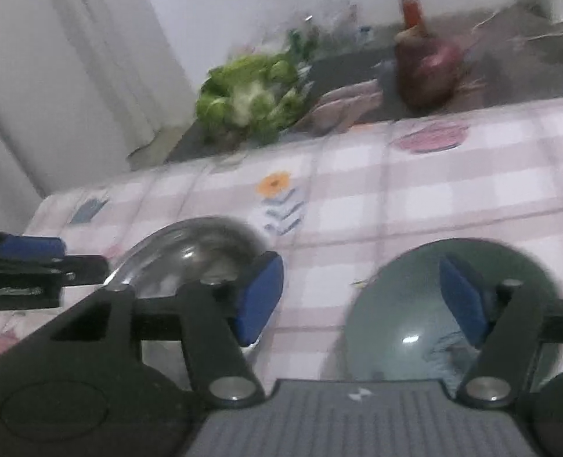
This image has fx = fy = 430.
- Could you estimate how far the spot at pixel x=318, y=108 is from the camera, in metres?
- approximately 0.62 metres
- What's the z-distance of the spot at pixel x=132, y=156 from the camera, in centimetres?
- approximately 180 centimetres
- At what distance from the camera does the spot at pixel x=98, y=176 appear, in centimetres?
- approximately 159 centimetres
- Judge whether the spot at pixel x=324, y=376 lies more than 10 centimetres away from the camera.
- yep
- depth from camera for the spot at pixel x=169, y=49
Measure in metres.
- approximately 1.58 metres
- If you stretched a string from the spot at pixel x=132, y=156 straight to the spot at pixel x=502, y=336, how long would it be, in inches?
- approximately 74 inches
